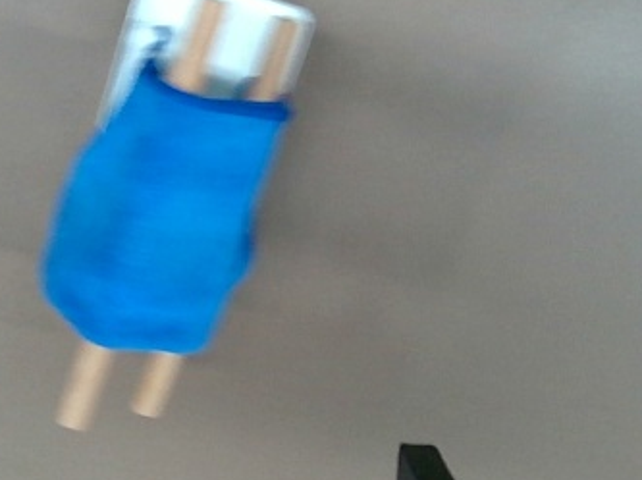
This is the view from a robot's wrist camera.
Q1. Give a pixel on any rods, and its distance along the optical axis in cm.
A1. (87, 386), 39.0 cm

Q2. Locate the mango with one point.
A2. The camera can't see the mango from here.

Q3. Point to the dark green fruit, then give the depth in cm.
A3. No dark green fruit in view, so I can't say.

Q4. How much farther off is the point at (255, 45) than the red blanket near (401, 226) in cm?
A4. I don't see the red blanket anywhere in the frame.

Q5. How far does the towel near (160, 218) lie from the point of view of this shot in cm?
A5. 35.6 cm, roughly.

